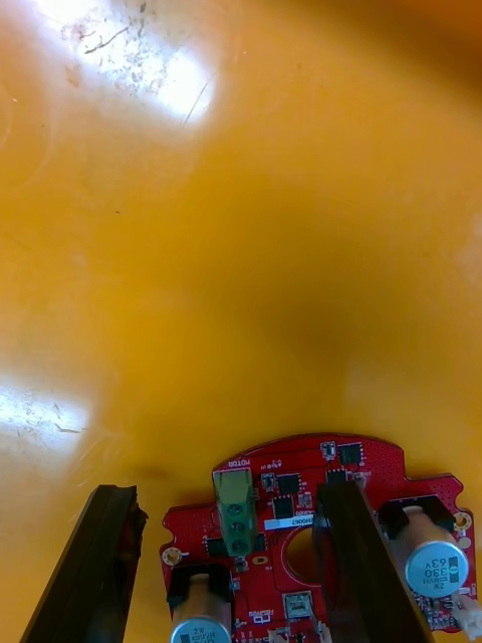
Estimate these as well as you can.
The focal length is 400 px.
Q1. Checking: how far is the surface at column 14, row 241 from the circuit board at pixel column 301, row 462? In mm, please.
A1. 94

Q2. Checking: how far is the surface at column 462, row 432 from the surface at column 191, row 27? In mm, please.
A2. 122

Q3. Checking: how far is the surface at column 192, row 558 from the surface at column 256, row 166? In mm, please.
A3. 111

